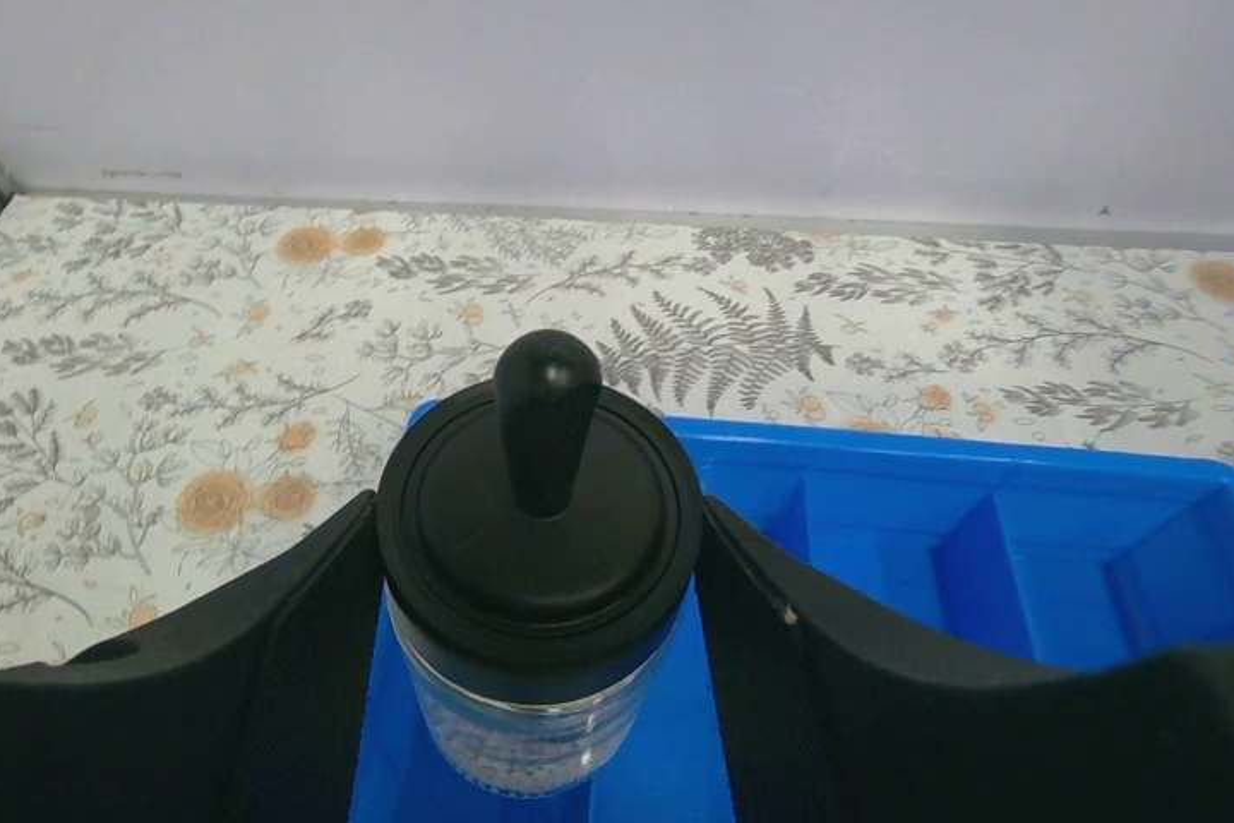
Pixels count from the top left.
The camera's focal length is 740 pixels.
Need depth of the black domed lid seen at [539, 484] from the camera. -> The black domed lid seen at [539, 484] sits about 12cm away.
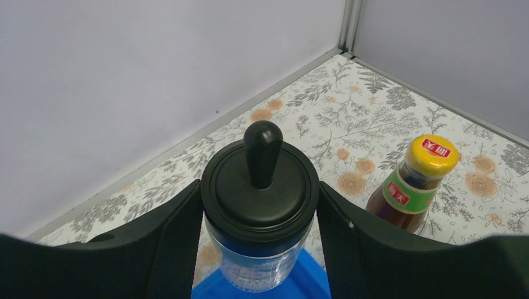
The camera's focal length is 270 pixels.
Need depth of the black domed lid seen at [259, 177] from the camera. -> The black domed lid seen at [259, 177] sits about 12cm away.
